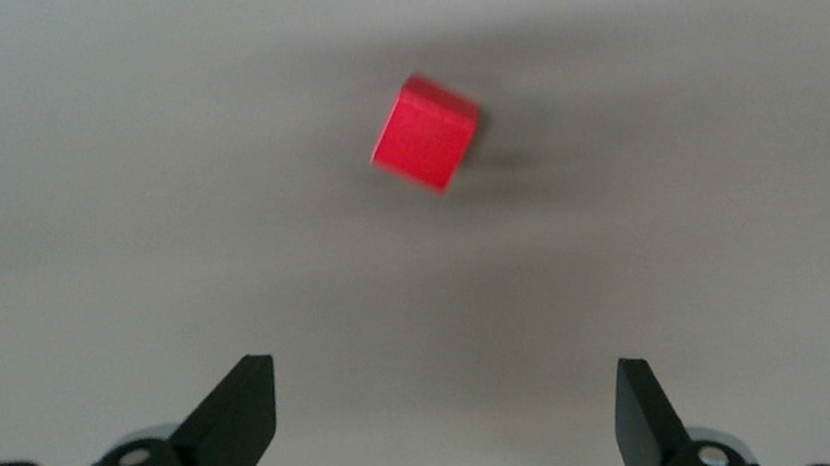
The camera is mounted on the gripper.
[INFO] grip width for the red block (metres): 0.05
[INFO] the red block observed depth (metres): 0.34
